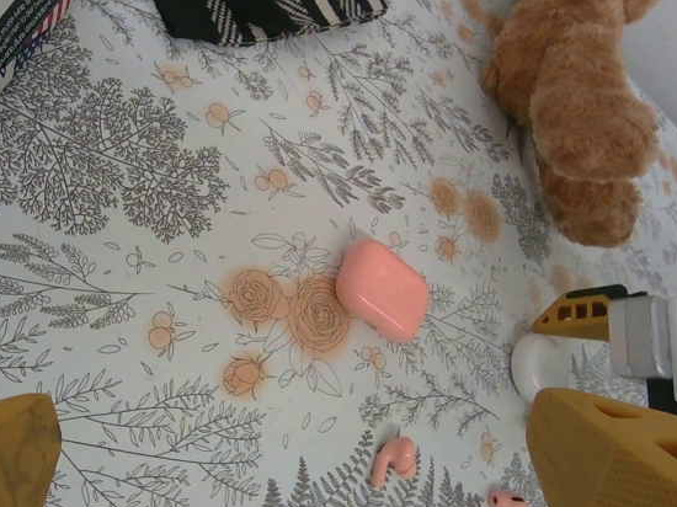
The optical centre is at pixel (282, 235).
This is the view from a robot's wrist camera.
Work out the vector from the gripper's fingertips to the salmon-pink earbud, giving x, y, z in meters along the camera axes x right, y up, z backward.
(0.059, -0.087, -0.167)
